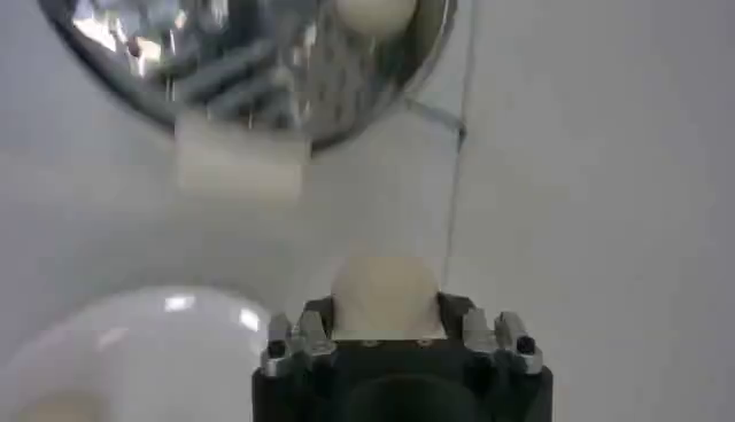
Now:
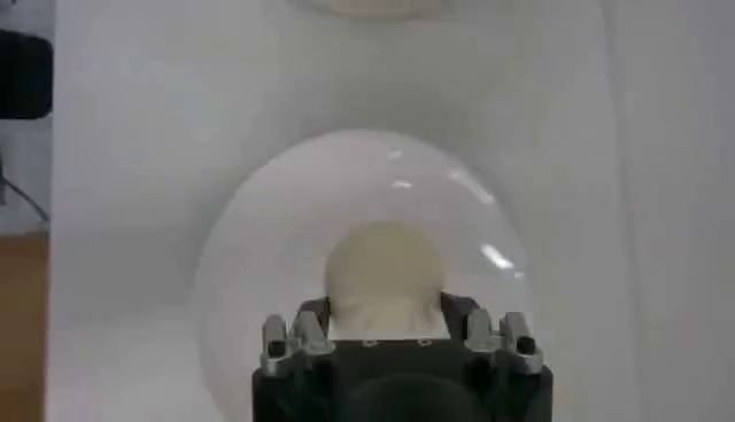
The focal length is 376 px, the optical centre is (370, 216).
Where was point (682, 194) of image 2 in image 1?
hidden
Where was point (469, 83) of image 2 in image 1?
[312, 235]
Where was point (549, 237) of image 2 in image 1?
hidden
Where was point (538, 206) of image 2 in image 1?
hidden
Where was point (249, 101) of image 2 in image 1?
[82, 232]
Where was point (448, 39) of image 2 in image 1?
[302, 193]
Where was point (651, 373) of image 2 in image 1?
out of view
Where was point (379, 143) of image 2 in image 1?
[201, 296]
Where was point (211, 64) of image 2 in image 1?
[47, 191]
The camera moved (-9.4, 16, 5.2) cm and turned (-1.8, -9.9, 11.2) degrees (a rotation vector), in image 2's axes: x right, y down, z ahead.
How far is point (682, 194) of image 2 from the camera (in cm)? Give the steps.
Match in image 1: hidden, so can't triangulate
Depth by eye ≈ 46.2 cm
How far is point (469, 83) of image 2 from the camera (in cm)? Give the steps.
Match in image 1: (312, 235)
Lens distortion: small
With the camera's turn undone = (312, 235) rotated by (1.8, 9.9, -11.2) degrees = (381, 228)
Parallax in y = 228 - 83 = 145 px
Pixels from centre = 228 - 216 = 12 px
Depth = (focal length × move down - pixels from centre × move ahead) / parallax = (376 × 16 - 12 × 5.2) / 145 = (6016 - 62.4) / 145 = 5953.6 / 145 = 41.1 cm
